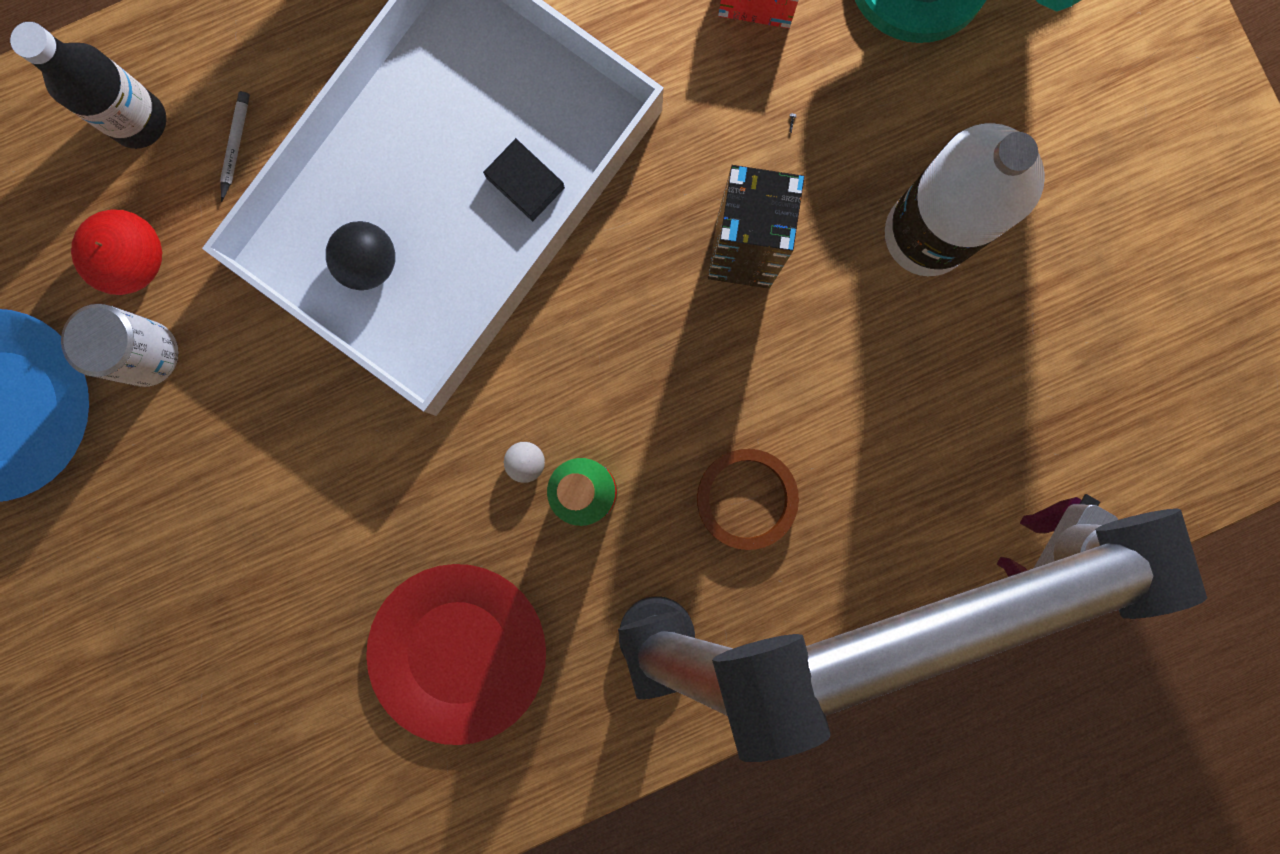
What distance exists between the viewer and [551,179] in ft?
4.189

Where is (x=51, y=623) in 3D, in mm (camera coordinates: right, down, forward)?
(-579, 193, 1285)

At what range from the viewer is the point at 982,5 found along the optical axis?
1.282 metres

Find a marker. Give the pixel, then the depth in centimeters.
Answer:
(234, 142), 129.7 centimeters

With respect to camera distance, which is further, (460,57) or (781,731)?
(460,57)

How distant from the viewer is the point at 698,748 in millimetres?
1278

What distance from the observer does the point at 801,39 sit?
1313mm

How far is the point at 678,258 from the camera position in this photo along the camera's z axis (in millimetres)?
1302

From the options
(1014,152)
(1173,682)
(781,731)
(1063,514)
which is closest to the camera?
(781,731)

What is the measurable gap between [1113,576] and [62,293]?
102.0 centimetres

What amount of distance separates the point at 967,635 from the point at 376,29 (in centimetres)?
81.0

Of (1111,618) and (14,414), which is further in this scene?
(1111,618)

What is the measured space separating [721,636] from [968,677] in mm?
1010

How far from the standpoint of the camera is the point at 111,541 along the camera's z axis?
128.8 centimetres

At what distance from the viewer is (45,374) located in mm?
1293

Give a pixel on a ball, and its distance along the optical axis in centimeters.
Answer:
(524,462), 125.2 centimeters

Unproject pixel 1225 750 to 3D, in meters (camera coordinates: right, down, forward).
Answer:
(0.965, 0.533, 2.150)

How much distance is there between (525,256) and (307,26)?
12.67 inches

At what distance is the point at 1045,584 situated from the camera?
0.826 m
